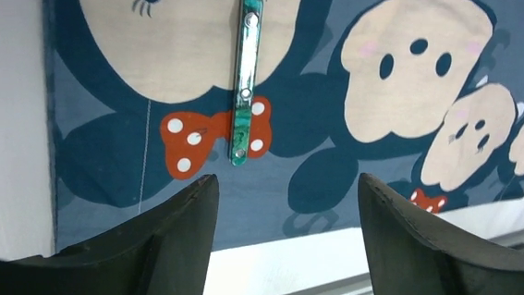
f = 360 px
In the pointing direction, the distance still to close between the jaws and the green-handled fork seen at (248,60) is 9cm.
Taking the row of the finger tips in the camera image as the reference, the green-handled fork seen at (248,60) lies above it.
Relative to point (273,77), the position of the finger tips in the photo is lower.
